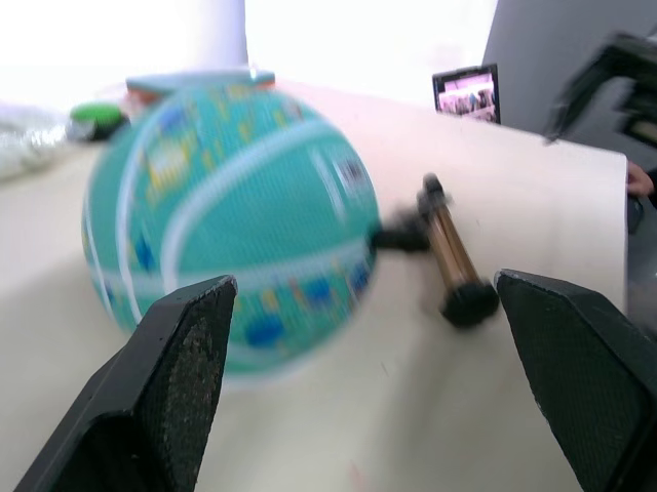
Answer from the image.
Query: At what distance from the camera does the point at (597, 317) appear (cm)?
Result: 6.9 cm
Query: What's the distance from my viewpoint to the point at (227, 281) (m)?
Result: 0.099 m
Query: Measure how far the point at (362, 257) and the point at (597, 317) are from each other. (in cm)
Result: 13.9 cm
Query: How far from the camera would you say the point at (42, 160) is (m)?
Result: 0.437 m
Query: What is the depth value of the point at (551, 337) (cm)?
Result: 8.0 cm
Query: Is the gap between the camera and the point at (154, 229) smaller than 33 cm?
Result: yes
